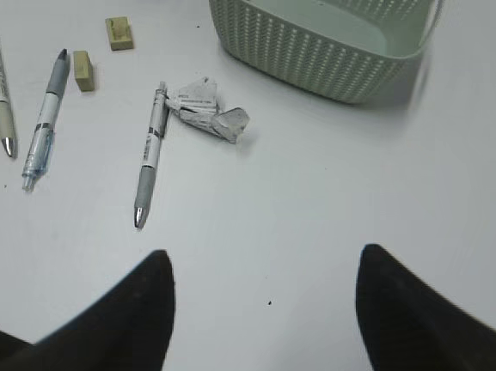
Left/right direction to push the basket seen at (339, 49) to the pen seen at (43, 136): left.
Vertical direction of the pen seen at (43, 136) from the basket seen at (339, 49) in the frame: down
